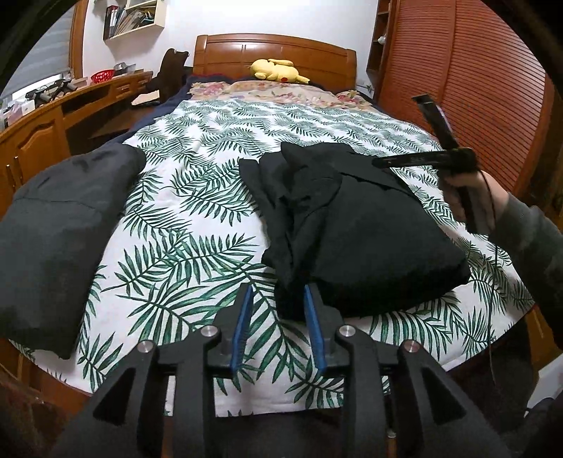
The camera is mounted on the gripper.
what depth is the spot at pixel (308, 344) at
No need to be exact. About 15 centimetres
Length of the straight line joining the wooden headboard at (274, 53) and the spot at pixel (308, 344)? No need to be exact. About 202 centimetres
What margin of depth does the wooden headboard at (274, 53) have over the spot at pixel (119, 294)? No need to be exact. About 119 centimetres
I need to know which is nearer the camera, the spot at pixel (372, 278) or the spot at pixel (212, 222). The spot at pixel (372, 278)
Tell me the distance from the viewpoint to the spot at pixel (229, 352). No need to be exact. About 7 centimetres
The spot at pixel (213, 158) further away than the spot at pixel (295, 342)? Yes
